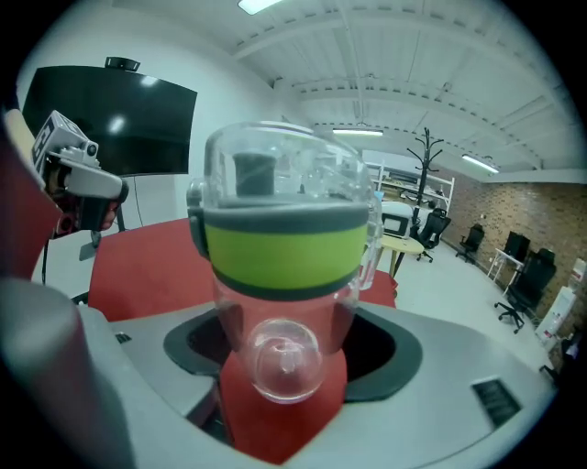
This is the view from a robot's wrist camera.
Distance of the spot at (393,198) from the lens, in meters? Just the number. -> 3.040
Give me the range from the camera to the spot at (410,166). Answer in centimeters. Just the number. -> 323.5
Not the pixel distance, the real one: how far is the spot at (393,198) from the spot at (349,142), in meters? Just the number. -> 2.297
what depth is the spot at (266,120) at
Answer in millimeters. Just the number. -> 1938
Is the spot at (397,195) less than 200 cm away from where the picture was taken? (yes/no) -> No.
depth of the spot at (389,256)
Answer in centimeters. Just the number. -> 214.3
